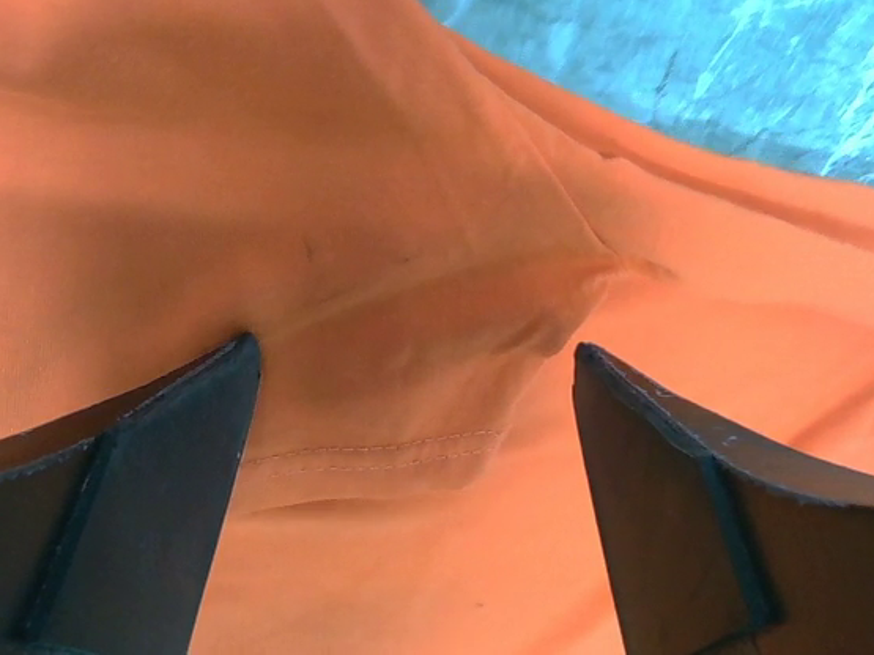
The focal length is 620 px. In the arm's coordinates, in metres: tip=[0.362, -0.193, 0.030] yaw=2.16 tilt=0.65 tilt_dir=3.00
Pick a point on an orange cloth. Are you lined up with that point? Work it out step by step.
Orange cloth: pixel (208, 128)
Spot straight below the gripper: (381, 320)
Gap right in the image ~ -0.037 m
Gap up in the image ~ 0.053 m
Image right, in the arm's axes = (cos(yaw), sin(yaw)) = (cos(2.16), sin(2.16)) = (-0.556, 0.831)
Image up, in the arm's axes = (-sin(yaw), cos(yaw)) = (-0.831, -0.556)
Move = gap right * image right + gap up * image up = -0.037 * (-0.556, 0.831) + 0.053 * (-0.831, -0.556) = (-0.023, -0.060) m
New position = tip + move = (0.362, -0.193) + (-0.023, -0.060) = (0.339, -0.253) m
Length of the move = sqrt((-0.023)**2 + (-0.060)**2) = 0.064 m
Lined up (within 0.02 m)? 0.064 >= 0.02, so no
